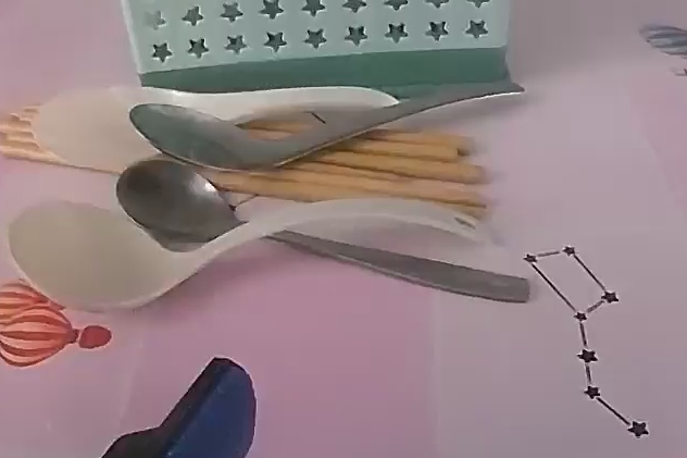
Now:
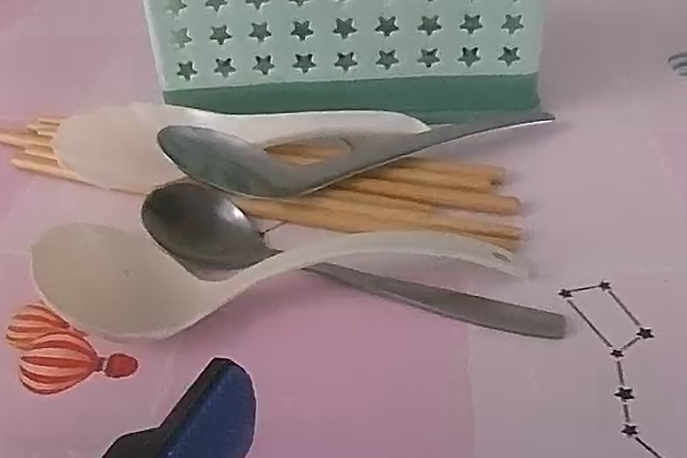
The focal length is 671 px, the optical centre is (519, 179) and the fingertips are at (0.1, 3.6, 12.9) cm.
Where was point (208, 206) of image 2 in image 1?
[180, 181]
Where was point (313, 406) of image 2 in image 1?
[283, 373]
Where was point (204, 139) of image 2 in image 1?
[176, 116]
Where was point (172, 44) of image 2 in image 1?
[146, 26]
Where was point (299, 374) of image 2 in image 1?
[269, 341]
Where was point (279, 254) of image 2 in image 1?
[246, 223]
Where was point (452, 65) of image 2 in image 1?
[420, 40]
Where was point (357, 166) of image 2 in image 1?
[326, 140]
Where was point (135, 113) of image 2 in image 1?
[112, 96]
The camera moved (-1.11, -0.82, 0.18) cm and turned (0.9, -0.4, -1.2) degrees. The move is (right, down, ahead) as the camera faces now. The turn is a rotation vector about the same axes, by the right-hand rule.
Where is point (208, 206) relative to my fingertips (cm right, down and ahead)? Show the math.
Match in image 1: (180, 181)
Lens distortion: too large to triangulate
Depth by eye: about 23.5 cm
Right of the camera: about -11.8 cm
Down from the camera: about 1.0 cm
From the fingertips = (right, down, depth) - fingertips = (-11.8, 1.0, 23.5) - (0.1, 3.6, 12.9) = (-11.9, -2.6, 10.6) cm
Would the fingertips close on that exact spot? no
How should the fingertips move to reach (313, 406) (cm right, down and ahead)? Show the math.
Match in image 1: (283, 373)
Lens distortion: too large to triangulate
Depth by eye: about 18.8 cm
Right of the camera: about -6.2 cm
Down from the camera: about 6.9 cm
From the fingertips = (right, down, depth) - fingertips = (-6.2, 6.9, 18.8) - (0.1, 3.6, 12.9) = (-6.3, 3.3, 5.9) cm
Would the fingertips close on that exact spot? no
